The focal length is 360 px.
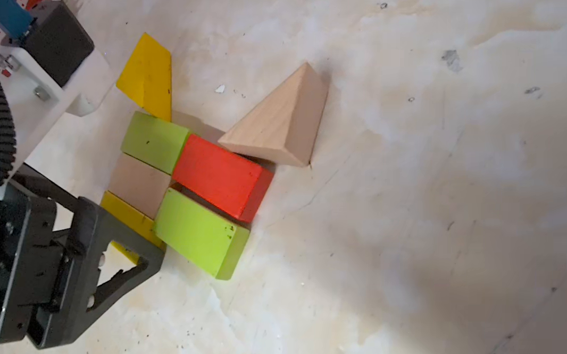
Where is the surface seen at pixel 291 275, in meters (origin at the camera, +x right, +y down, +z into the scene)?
(0.002, 0.047, 0.186)

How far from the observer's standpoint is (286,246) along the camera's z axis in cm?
19.1

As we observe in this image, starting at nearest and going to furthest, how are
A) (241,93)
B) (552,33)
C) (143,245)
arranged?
(552,33) → (143,245) → (241,93)

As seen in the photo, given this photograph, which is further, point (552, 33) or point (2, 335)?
point (552, 33)

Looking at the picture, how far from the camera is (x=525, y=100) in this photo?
169 mm

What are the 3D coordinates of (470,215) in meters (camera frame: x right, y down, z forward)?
(0.071, 0.015, 0.164)

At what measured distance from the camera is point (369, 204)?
18.1cm

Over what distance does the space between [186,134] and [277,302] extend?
11.0cm

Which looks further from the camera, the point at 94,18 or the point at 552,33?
the point at 94,18

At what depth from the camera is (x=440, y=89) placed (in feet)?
0.598

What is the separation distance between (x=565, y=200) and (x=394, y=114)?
6.8 centimetres

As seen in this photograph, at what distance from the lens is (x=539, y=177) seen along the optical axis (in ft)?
0.522

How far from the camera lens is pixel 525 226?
156 mm

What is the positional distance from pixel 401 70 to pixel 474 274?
9.1cm

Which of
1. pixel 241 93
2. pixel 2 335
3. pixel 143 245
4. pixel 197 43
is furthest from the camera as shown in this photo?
pixel 197 43

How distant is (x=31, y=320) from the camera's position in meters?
0.142

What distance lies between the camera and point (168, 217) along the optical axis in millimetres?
212

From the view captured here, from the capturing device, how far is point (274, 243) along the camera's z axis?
0.195 metres

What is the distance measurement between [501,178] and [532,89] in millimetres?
34

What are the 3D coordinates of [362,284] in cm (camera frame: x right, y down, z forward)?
(3.4, 4.6, 17.2)

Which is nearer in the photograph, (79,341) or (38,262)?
(38,262)

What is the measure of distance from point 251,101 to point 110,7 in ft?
0.684

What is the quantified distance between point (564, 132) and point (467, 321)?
2.88 inches
